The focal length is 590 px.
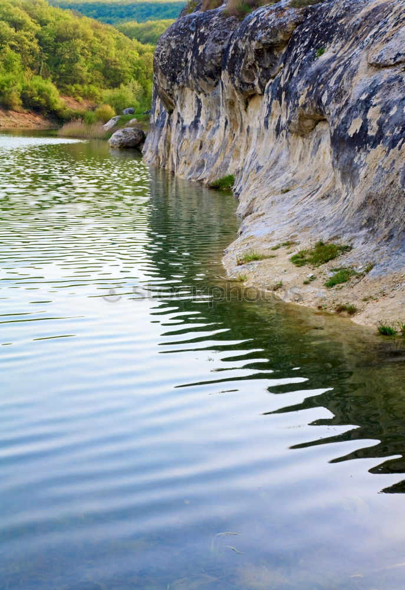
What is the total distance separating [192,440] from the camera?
4.38 m

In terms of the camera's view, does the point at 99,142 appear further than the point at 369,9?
Yes

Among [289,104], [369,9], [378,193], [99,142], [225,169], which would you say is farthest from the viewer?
[99,142]

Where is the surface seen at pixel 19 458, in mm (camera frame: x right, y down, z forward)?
(-1267, 1130, 4121)

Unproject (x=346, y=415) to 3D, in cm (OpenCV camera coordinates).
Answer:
(115, 97, 476)

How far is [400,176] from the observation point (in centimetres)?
873

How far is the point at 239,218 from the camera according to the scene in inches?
674

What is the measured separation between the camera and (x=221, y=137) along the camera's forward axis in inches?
1014

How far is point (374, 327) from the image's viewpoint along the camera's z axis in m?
7.29

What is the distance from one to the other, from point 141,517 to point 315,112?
12095 mm

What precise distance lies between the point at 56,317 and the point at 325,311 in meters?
3.61

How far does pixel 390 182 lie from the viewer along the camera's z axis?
29.6ft

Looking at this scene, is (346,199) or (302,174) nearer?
(346,199)

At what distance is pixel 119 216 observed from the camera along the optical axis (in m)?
16.6

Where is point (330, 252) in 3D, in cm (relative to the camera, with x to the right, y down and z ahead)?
(212, -70, 983)

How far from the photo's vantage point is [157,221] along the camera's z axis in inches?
640

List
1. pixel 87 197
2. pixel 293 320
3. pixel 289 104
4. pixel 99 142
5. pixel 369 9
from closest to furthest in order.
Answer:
pixel 293 320 < pixel 369 9 < pixel 289 104 < pixel 87 197 < pixel 99 142

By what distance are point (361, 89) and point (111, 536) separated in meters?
9.32

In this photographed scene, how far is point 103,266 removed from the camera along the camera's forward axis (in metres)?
10.7

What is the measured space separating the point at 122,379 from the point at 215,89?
75.7ft

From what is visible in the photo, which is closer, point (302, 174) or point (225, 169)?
point (302, 174)

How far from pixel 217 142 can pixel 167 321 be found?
19953mm

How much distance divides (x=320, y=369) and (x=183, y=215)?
12.2 m
